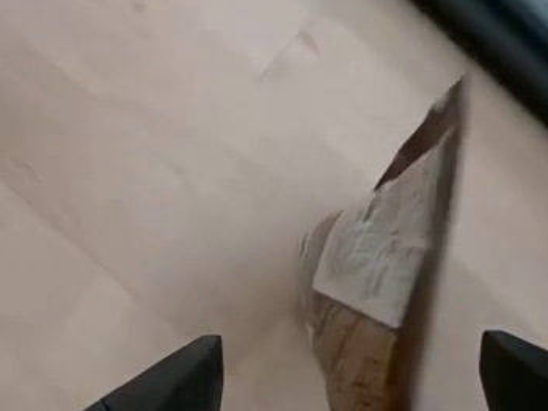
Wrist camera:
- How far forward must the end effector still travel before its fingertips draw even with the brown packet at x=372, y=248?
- 1.6 cm.
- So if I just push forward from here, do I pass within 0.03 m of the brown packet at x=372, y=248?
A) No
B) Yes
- B)
